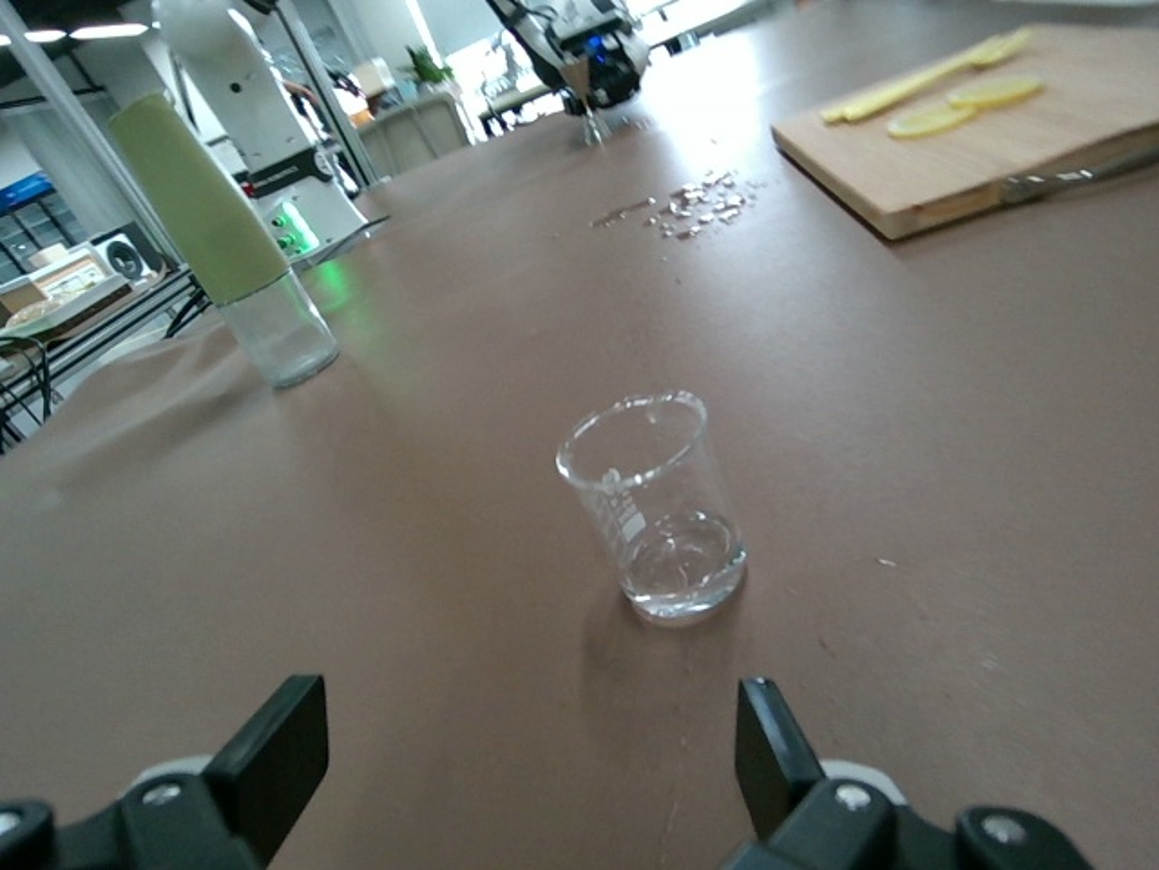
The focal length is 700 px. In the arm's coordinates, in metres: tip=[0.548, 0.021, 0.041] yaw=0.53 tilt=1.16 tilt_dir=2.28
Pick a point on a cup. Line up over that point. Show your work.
Cup: pixel (681, 542)
Where the gripper would land: (607, 796)
Offset right in the image ≈ 0.036 m
Offset up in the image ≈ 0.066 m
Image right, in the arm's axes = (cos(yaw), sin(yaw)) = (cos(0.53), sin(0.53)) = (0.863, 0.506)
Image up, in the arm's axes = (-sin(yaw), cos(yaw)) = (-0.506, 0.863)
Move = offset right × image right + offset up × image up = 0.036 × (0.863, 0.506) + 0.066 × (-0.506, 0.863) = (-0.002, 0.075) m
Goal = tip + move = (0.548, 0.021) + (-0.002, 0.075) = (0.546, 0.096) m
Length of the move = √((-0.002)² + 0.075²) = 0.075 m
Lined up already (within 0.02 m)? 0.075 ≥ 0.02, so no
